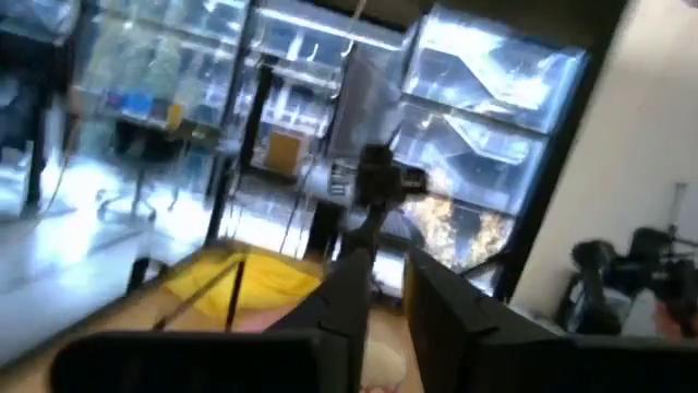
How much distance lies between point x=606, y=30 and point x=123, y=95, point to point?
A) 2.78 m B) 1.46 m C) 5.31 m D) 0.76 m
Answer: A) 2.78 m
How far back from the lens is point x=656, y=133?
A) 1.35 m B) 2.08 m C) 3.22 m
Answer: B) 2.08 m
quick q: point x=657, y=352 farther from cam than point x=195, y=26?
A) No B) Yes
Answer: A) No
So how far away from us is point x=606, y=30 in this picture?
A) 0.79 m B) 0.36 m C) 0.24 m D) 0.53 m
Answer: A) 0.79 m
Point x=657, y=352 from point x=656, y=133, distance?
A) 12.21 m B) 2.75 m C) 5.79 m D) 25.74 m
Answer: B) 2.75 m
